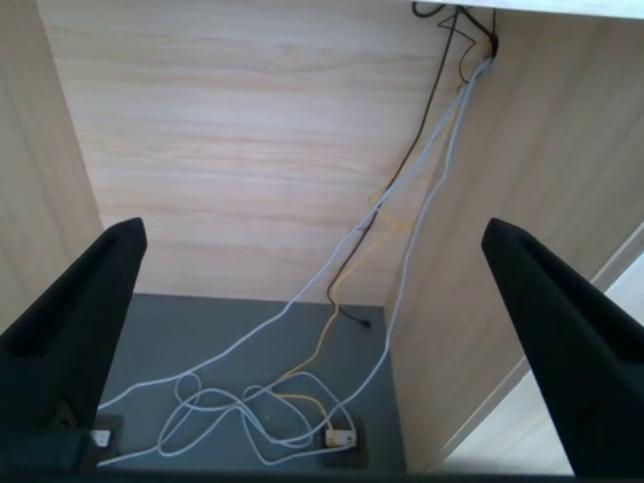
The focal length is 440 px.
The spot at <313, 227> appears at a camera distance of 42.8 inches.
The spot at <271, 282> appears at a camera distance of 47.8 inches.
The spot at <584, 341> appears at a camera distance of 3.6 inches.
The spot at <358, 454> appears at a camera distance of 40.8 inches.
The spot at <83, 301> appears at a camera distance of 3.6 inches.
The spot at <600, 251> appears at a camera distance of 20.2 inches.
